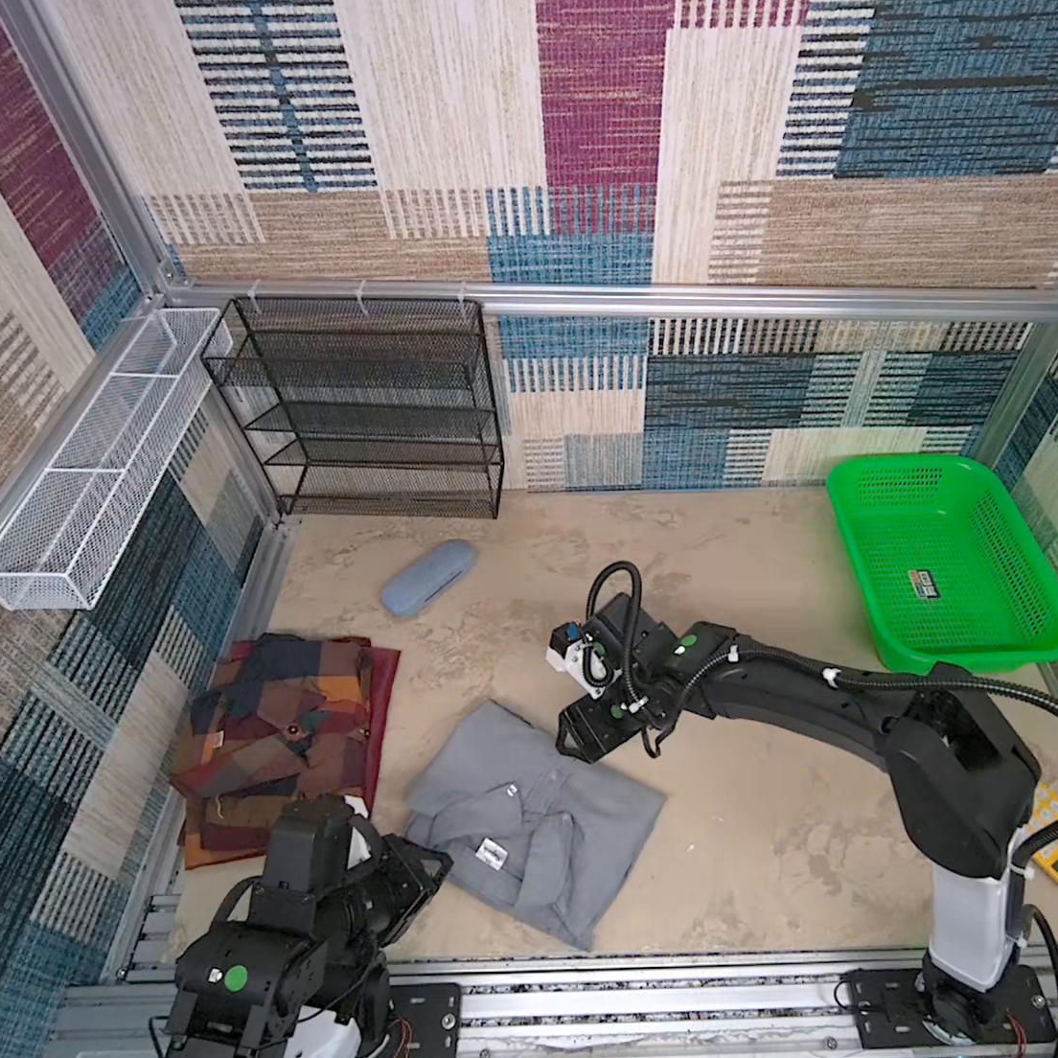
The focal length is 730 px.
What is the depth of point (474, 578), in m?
1.131
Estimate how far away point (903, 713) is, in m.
0.515
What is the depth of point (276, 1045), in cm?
49.4
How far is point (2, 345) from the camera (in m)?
0.707
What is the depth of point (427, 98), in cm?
79.4
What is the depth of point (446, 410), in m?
1.136
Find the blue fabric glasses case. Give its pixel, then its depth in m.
(447, 563), 1.113 m
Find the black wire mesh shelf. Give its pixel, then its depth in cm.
(350, 406), 113.1 cm
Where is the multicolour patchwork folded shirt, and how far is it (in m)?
(224, 721), 0.919 m
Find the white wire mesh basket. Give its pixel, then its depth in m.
(70, 528), 0.730 m
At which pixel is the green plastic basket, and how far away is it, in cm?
(948, 576), 111.7 cm
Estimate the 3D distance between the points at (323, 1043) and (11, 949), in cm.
34.8
